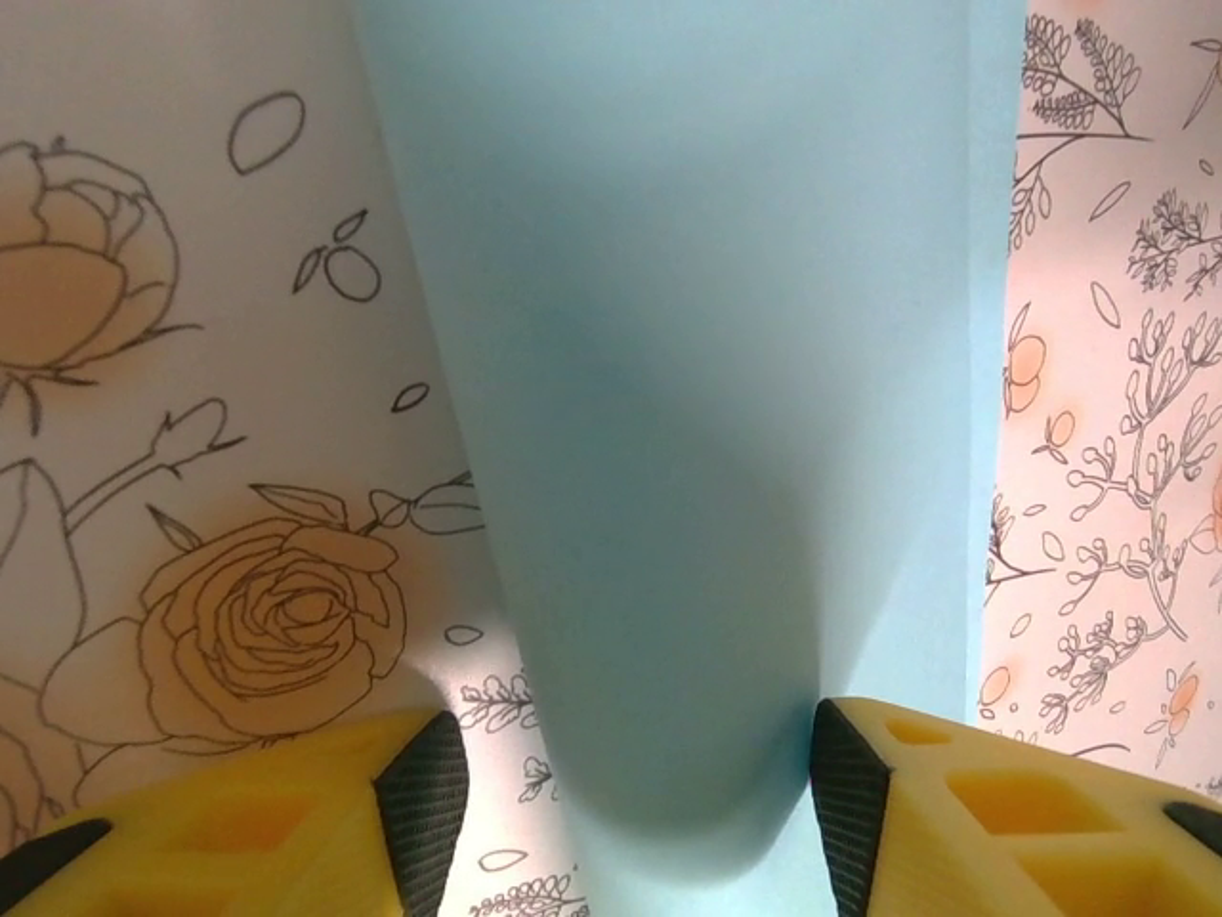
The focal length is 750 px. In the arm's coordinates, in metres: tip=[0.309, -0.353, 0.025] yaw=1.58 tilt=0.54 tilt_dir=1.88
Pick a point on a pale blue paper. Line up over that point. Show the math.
Pale blue paper: pixel (707, 224)
Where the gripper would land: (617, 716)
Error right in the picture ~ 0.010 m
Error up in the picture ~ 0.061 m
Picture right, in the arm's axes = (cos(yaw), sin(yaw)) = (cos(1.58), sin(1.58)) = (-0.009, 1.000)
Picture up, in the arm's axes = (-sin(yaw), cos(yaw)) = (-1.000, -0.009)
Move = error right * picture right + error up * picture up = 0.010 * (-0.009, 1.000) + 0.061 * (-1.000, -0.009) = (-0.061, 0.009) m
Target = tip + move = (0.309, -0.353) + (-0.061, 0.009) = (0.248, -0.344) m
Length of the move = sqrt((-0.061)**2 + 0.009**2) = 0.062 m
Lined up before the move (within 0.02 m)? 0.062 >= 0.02, so no
